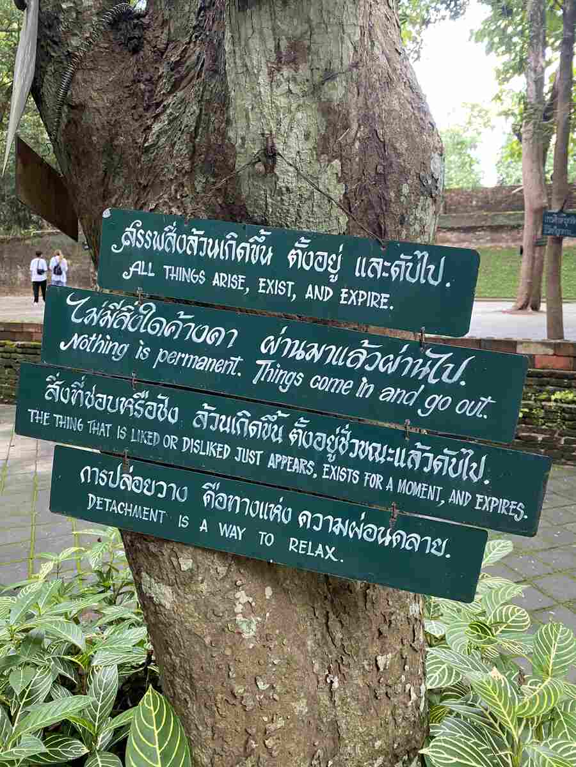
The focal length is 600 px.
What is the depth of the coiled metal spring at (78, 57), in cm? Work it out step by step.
Edges: (145, 0), (53, 131)
Actual size ≈ 36.6 cm
Size in the image = sqrt((145 - 53)^2 + (131 - 0)^2) = 160 px
Depth = focal length * actual size / size in the image = 600 * 36.6 / 160 = 137.2 cm
